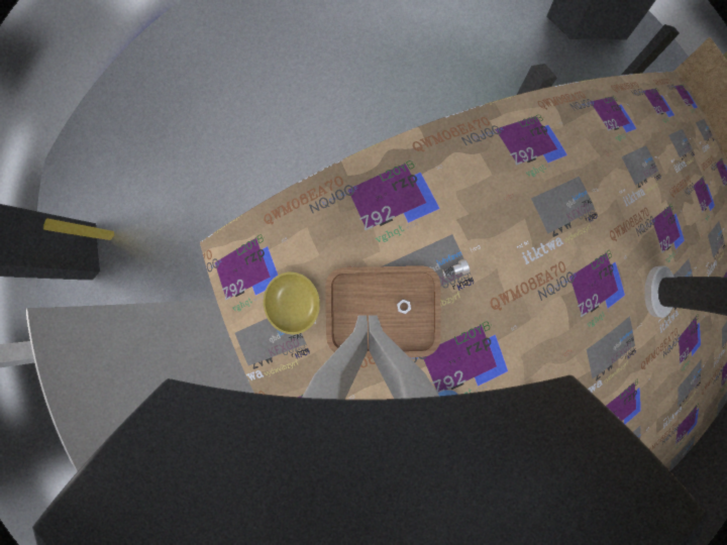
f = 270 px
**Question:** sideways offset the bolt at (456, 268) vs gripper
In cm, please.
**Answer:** Right 11.4 centimetres.

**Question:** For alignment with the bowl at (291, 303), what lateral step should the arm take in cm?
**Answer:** Left 10.4 centimetres.

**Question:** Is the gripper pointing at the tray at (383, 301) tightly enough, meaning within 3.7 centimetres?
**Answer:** No.

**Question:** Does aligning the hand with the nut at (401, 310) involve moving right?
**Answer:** Yes.

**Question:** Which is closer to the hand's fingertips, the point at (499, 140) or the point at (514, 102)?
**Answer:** The point at (499, 140).

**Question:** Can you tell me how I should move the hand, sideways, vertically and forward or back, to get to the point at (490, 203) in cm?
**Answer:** Right 17.1 centimetres; up 8.0 centimetres; forward 21.1 centimetres.

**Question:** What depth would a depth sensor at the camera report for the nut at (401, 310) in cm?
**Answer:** Around 34.1 centimetres.

